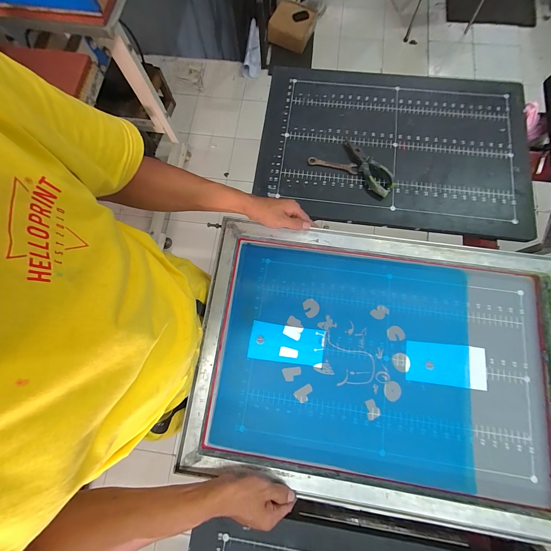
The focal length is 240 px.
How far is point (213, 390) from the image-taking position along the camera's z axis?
451 mm

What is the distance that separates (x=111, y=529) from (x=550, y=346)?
73.3 centimetres

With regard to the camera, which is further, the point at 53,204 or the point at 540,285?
the point at 540,285

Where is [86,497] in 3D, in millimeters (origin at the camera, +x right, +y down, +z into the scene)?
(-253, 298, 324)

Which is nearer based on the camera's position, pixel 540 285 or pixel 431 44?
pixel 540 285

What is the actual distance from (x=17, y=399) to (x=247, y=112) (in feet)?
6.613

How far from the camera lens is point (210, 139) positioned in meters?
1.680

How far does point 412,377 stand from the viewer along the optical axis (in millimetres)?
448

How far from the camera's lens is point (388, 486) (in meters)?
0.399

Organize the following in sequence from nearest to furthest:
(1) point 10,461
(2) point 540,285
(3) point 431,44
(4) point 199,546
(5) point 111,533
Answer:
(1) point 10,461 → (5) point 111,533 → (4) point 199,546 → (2) point 540,285 → (3) point 431,44

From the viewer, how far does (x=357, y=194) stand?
533 millimetres

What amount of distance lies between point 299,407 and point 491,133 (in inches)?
28.98

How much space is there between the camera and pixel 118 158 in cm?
28.5

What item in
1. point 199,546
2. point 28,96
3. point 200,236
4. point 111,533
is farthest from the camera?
point 200,236

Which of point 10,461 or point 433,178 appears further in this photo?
point 433,178

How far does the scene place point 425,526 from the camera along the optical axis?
1.369 ft

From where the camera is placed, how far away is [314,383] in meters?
0.452

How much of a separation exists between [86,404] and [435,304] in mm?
544

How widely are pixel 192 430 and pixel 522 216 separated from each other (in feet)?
2.570

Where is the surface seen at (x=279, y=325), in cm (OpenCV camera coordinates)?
(0.9, 9.9, 47.4)

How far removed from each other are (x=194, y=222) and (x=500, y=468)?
1574mm

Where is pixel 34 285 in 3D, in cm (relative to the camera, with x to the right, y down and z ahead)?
(-16.2, 0.7, 16.2)

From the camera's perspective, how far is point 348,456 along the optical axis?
42.2 cm
